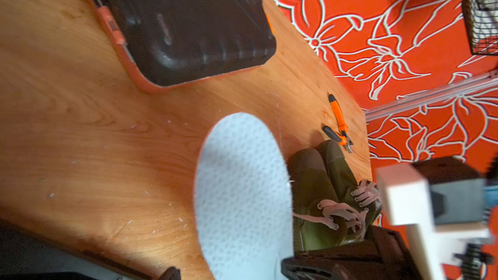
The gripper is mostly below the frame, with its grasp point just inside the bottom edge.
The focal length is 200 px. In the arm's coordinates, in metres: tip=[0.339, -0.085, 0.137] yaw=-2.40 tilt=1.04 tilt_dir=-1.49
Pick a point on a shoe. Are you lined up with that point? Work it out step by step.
Shoe: pixel (313, 190)
Going straight down, the gripper lands at: (159, 252)
Error right in the image ≈ 0.213 m
Error up in the image ≈ 0.072 m
Image right, in the arm's axes = (cos(yaw), sin(yaw)) = (cos(-2.40), sin(-2.40)) = (-0.737, -0.675)
Image up, in the arm's axes = (-sin(yaw), cos(yaw)) = (0.675, -0.737)
Move = error right × image right + error up × image up = 0.213 × (-0.737, -0.675) + 0.072 × (0.675, -0.737) = (-0.108, -0.197) m
Target = tip + move = (0.339, -0.085) + (-0.108, -0.197) = (0.231, -0.282) m
Distance to move = √((-0.108)² + (-0.197)²) = 0.225 m
Lined up (within 0.02 m)? 0.225 ≥ 0.02, so no
